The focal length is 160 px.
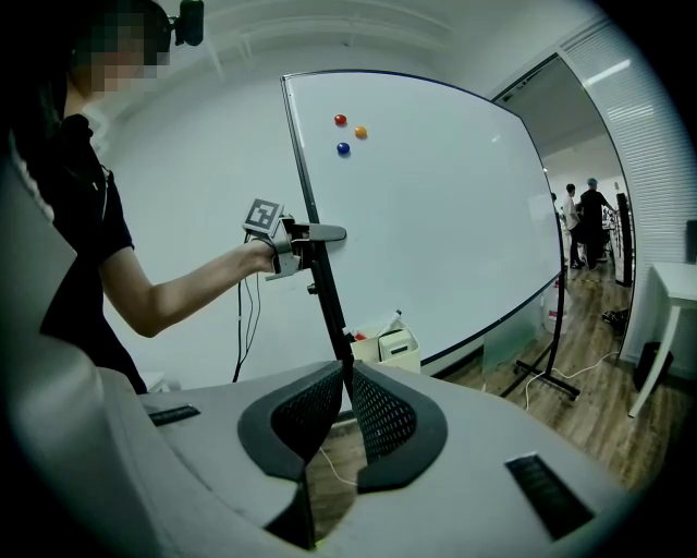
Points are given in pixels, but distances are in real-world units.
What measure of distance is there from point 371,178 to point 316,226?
6.59 inches

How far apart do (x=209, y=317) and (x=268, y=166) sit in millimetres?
985

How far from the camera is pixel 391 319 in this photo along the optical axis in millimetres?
350

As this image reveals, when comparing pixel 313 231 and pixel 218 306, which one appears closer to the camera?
pixel 313 231

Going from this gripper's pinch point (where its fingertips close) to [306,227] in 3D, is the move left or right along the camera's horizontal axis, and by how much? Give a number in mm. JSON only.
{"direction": "left", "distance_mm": 72}

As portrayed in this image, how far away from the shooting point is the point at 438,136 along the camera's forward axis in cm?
33.8

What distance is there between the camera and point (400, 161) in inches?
13.10

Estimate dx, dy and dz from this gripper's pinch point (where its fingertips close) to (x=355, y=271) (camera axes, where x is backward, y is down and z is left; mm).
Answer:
(-231, -64, -19)

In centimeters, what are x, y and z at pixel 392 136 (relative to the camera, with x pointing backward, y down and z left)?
(-32.4, -34.3, -10.4)

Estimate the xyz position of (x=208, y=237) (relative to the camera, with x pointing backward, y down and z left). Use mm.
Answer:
(-792, -239, 843)

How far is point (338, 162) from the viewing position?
1.031 ft

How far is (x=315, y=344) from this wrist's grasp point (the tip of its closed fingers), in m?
0.923

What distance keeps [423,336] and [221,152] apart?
4.798 ft

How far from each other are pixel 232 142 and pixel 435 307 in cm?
144.0

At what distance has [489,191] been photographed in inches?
14.74

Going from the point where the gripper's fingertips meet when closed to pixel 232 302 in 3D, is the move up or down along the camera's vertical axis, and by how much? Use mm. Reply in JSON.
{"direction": "down", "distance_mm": 94}

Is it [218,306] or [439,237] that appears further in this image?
[218,306]

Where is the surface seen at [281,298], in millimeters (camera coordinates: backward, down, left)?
(-888, 119, 386)

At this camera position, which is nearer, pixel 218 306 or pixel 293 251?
pixel 293 251

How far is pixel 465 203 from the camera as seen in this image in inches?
14.23

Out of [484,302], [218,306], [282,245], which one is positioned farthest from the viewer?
[218,306]

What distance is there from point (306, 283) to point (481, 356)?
1.537 m

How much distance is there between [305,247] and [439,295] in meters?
0.325

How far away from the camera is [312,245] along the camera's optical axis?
31.5cm

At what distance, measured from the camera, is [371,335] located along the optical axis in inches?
13.59

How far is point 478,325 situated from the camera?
1.301 feet

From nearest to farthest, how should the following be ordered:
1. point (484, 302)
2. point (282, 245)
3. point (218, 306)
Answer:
point (282, 245)
point (484, 302)
point (218, 306)
